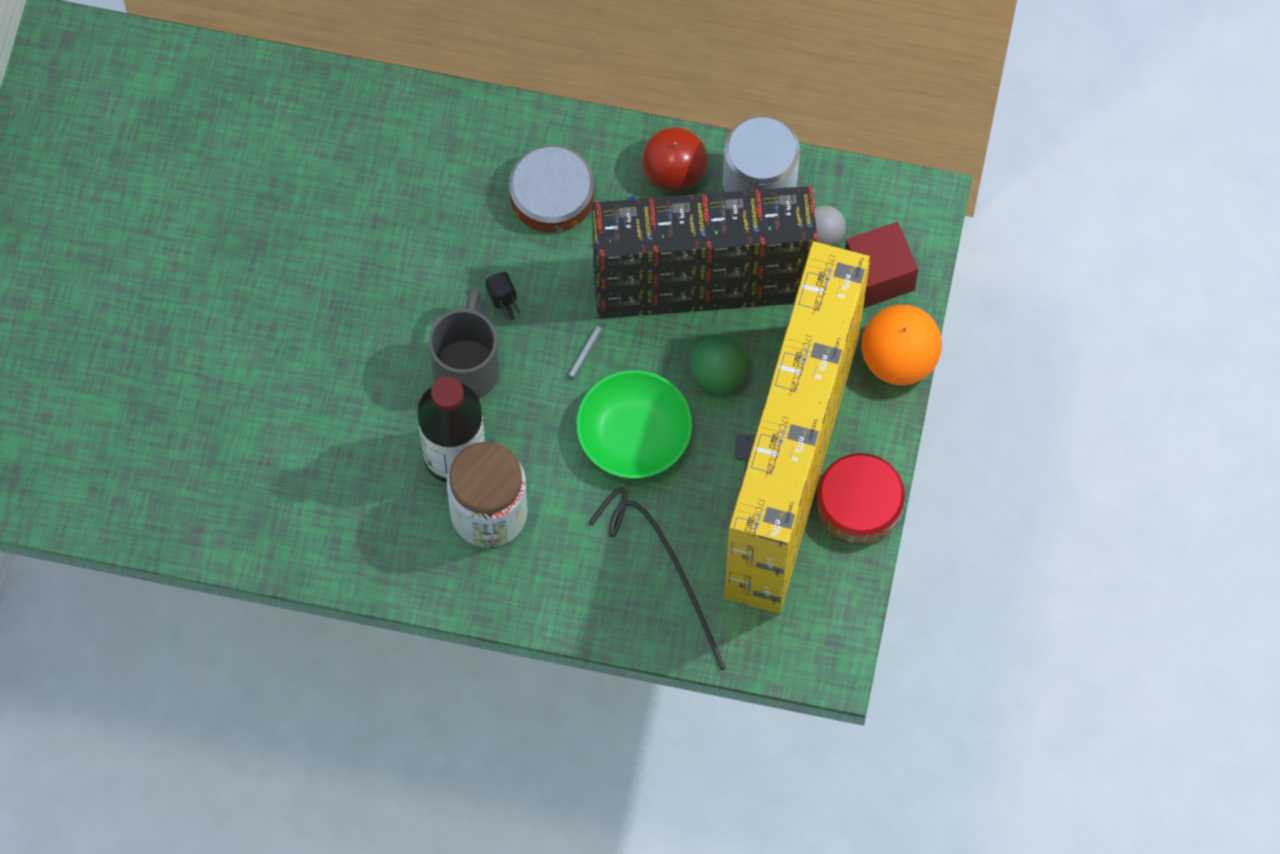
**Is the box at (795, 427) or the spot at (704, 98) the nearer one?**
The box at (795, 427).

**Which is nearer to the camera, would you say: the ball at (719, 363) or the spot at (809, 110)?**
The ball at (719, 363).

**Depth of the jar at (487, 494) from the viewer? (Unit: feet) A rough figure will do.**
Approximately 12 feet.

